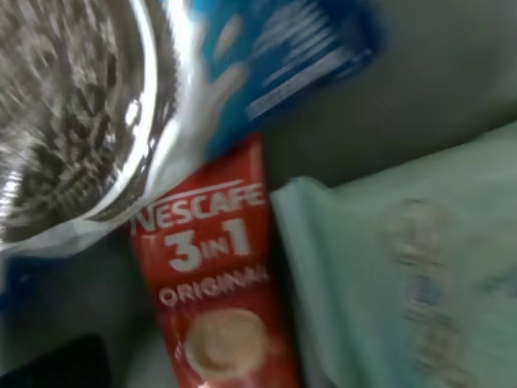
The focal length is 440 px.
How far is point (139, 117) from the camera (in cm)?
7.7
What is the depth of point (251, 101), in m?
0.086
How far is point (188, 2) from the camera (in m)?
0.076
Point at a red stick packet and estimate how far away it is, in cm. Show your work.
Pixel: (199, 232)
Endpoints: (158, 312), (274, 293)
Apparent size = sqrt((274 - 158)^2 + (312 - 293)^2) = 118 px
Actual size: about 2.6 cm
Distance from the camera = focal length * actual size / apparent size = 440 * 2.6 / 118 = 9.7 cm
